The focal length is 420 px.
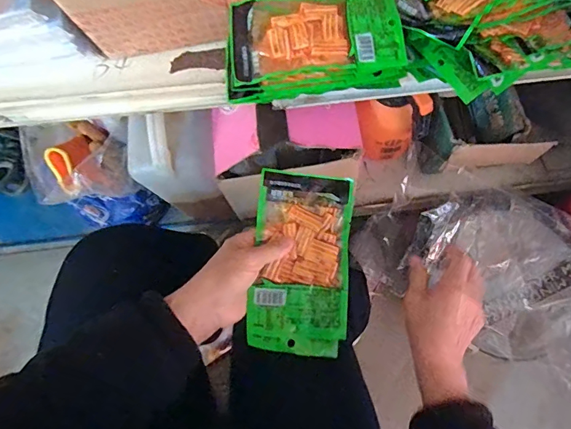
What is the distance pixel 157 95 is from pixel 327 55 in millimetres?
200

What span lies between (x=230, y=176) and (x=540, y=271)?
545 millimetres

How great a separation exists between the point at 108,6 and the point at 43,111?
0.164m

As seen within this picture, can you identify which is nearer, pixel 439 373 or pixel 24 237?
pixel 439 373

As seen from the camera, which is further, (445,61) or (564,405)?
(564,405)

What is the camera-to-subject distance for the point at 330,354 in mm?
447

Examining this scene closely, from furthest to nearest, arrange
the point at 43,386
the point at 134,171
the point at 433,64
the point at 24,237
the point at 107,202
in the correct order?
the point at 24,237
the point at 107,202
the point at 134,171
the point at 433,64
the point at 43,386

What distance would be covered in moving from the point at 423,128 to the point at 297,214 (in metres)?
0.301

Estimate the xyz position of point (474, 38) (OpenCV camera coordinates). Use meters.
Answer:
(0.197, -0.182, 0.401)

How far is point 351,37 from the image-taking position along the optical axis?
0.387 meters

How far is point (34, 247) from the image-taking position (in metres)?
0.892

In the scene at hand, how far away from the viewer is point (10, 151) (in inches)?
32.80

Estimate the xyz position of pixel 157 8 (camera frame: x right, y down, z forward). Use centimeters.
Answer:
(-12.6, -20.9, 42.5)

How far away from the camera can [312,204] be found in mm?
462

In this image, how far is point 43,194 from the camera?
66.4 centimetres

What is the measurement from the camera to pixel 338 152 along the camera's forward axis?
1.897 feet

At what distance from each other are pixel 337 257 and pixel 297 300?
0.199 feet

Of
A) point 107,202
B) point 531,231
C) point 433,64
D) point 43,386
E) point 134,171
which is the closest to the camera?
point 43,386

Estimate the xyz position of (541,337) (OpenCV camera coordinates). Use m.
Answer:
(0.411, 0.196, 0.646)

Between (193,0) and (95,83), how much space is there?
5.91 inches

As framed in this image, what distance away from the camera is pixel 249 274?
1.345 feet

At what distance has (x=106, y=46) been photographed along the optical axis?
0.475 meters

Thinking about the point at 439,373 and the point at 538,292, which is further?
the point at 538,292
